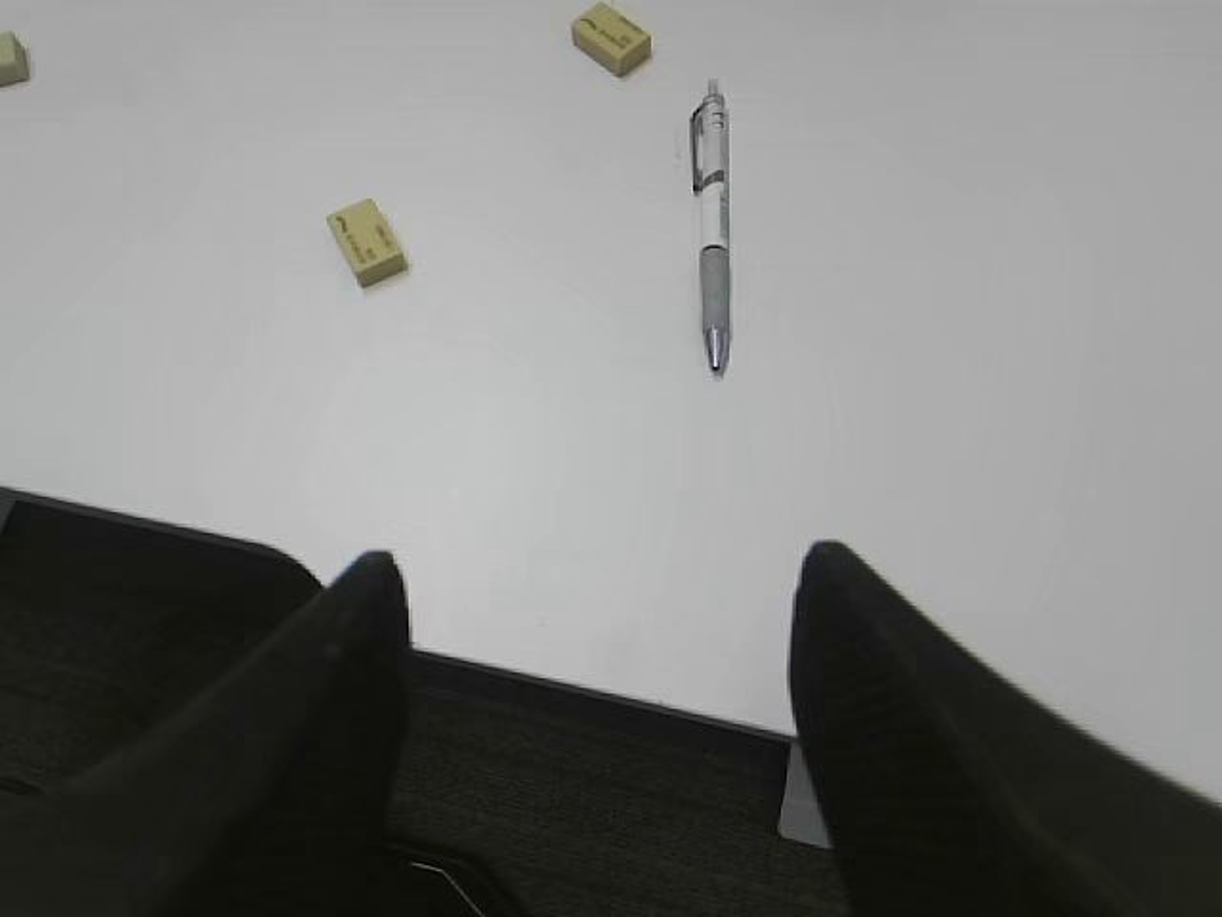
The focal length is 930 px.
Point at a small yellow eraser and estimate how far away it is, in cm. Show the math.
Pixel: (367, 239)
Opposite edges: (350, 207), (385, 277)
Span in pixels = √((385 − 350)² + (277 − 207)²) = 78 px
Real span ≈ 3.4 cm
Distance from the camera = focal length × real span / span in pixels = 930 × 3.4 / 78 = 40.5 cm
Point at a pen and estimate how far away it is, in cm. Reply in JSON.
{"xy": [711, 128], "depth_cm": 41.2}
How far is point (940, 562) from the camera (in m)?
0.34
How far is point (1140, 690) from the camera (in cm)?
31.7
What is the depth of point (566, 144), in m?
0.42
